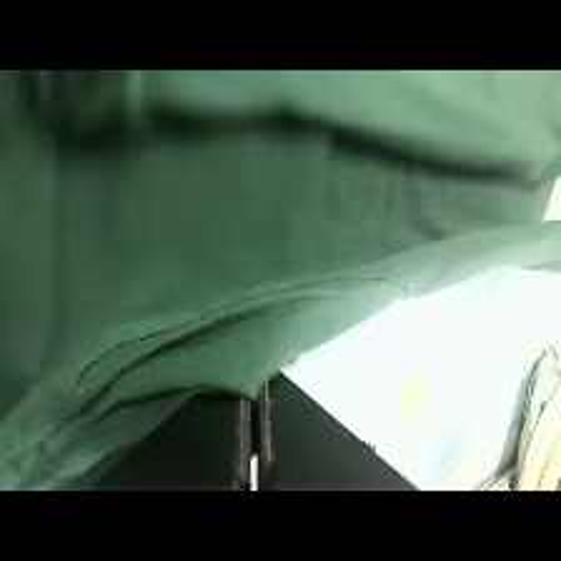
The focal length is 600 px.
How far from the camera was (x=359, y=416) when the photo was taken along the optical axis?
0.457m

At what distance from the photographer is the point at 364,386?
449 millimetres

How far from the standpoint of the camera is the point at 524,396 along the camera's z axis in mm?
763

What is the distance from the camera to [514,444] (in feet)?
2.574

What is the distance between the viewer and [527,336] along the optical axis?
0.702 meters

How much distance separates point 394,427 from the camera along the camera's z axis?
1.670 ft

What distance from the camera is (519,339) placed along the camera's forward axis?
27.00 inches
